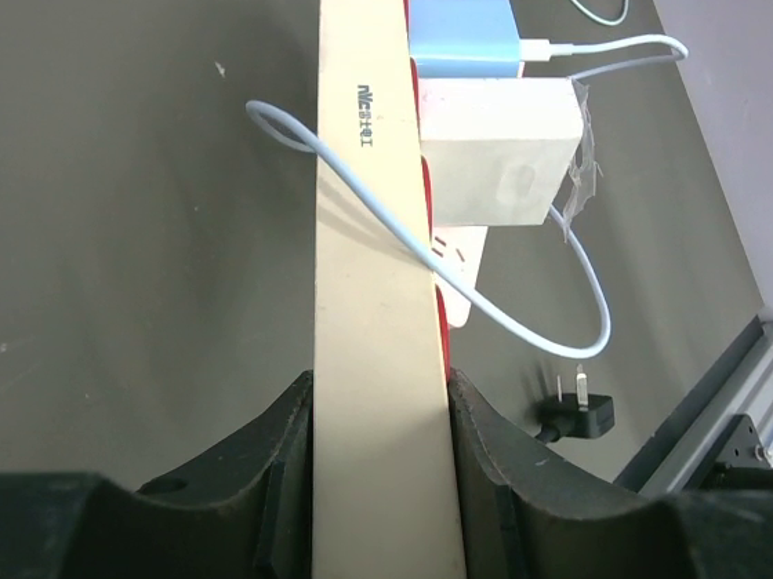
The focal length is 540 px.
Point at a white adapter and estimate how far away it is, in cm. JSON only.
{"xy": [500, 137], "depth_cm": 17.8}
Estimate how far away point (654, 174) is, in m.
0.48
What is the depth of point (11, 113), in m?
0.19
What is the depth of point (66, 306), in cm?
19.0
